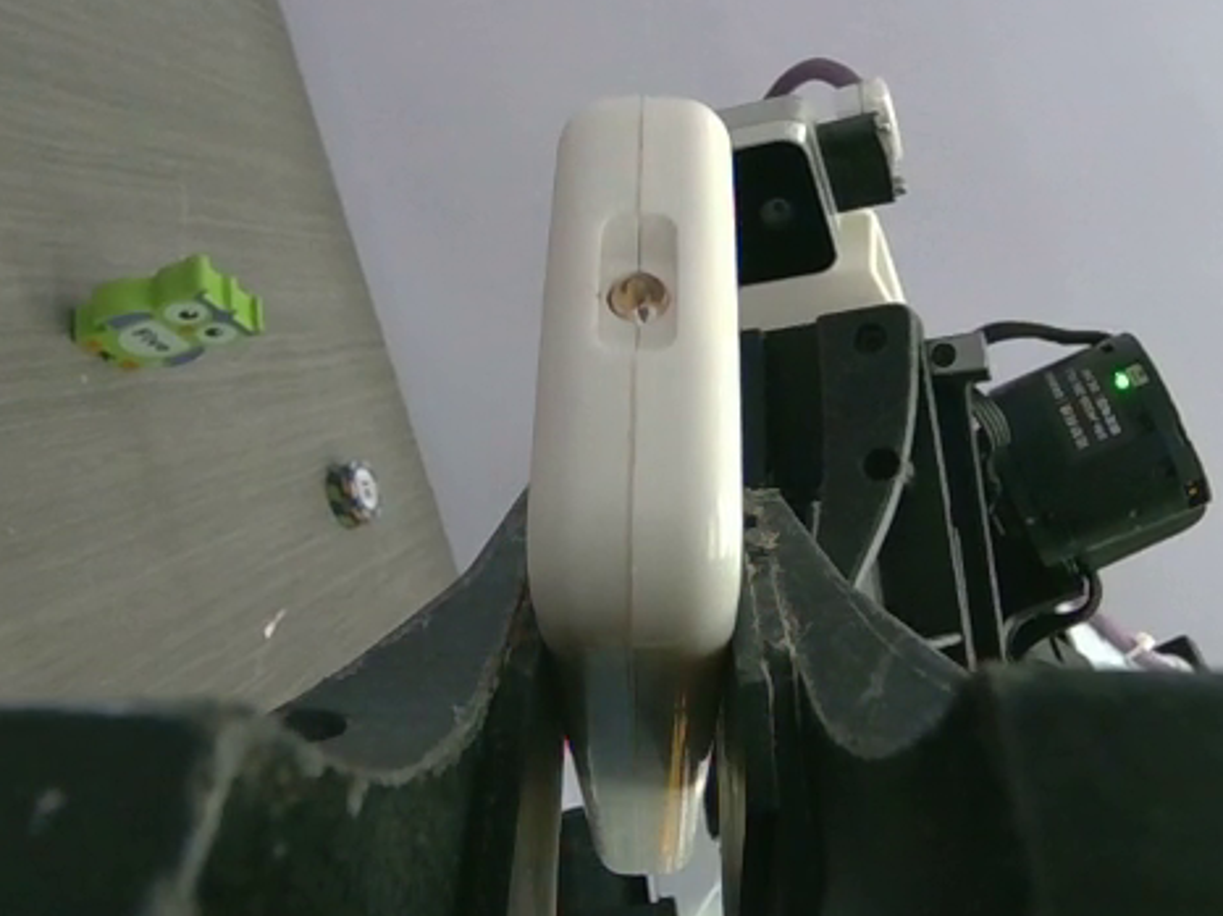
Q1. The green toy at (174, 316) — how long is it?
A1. 7.6 cm.

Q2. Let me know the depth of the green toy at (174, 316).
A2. 49.6 cm.

